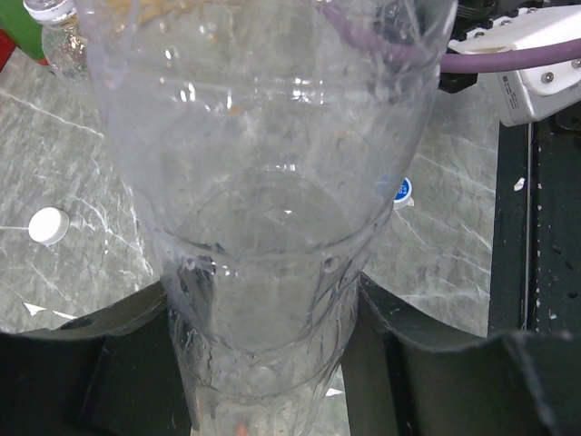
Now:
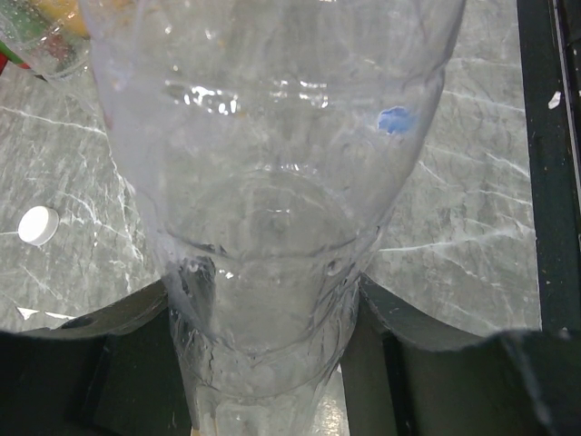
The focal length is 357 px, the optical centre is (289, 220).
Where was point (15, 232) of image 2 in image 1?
[23, 229]
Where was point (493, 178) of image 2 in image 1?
[463, 246]
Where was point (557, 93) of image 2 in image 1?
[522, 178]
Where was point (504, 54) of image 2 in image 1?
[485, 138]
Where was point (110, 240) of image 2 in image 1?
[121, 250]
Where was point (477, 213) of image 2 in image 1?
[447, 274]
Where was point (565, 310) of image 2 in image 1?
hidden
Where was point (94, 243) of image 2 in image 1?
[105, 251]
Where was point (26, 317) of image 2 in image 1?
[33, 313]
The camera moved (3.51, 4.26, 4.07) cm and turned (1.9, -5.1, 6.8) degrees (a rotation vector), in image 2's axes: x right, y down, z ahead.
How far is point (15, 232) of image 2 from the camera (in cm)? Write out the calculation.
In image 1: (23, 229)
Lens distortion: small
With the camera's turn undone = (23, 229) rotated by (-1.9, 5.1, -6.8) degrees = (72, 268)
Shift in x = 72 - 15 = 57 px
Pixels from centre = 72 - 289 = -217 px
Depth = (focal length · move right - pixels from centre · move ahead) / shift = (357 · 3.51 - (-217) · 4.07) / 57 = (1253.07 - (-883.19)) / 57 = 2136.26 / 57 = 37.5 cm
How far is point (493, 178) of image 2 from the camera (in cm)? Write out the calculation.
In image 1: (463, 246)
Lens distortion: small
With the camera's turn undone = (463, 246) rotated by (-1.9, 5.1, -6.8) degrees = (507, 236)
Shift in y = 236 - 178 = 58 px
Pixels from centre = 236 - 220 = 16 px
Depth = (focal length · move down - pixels from centre · move ahead) / shift = (357 · 4.26 - 16 · 4.07) / 58 = (1520.82 - 65.12) / 58 = 1455.7 / 58 = 25.1 cm
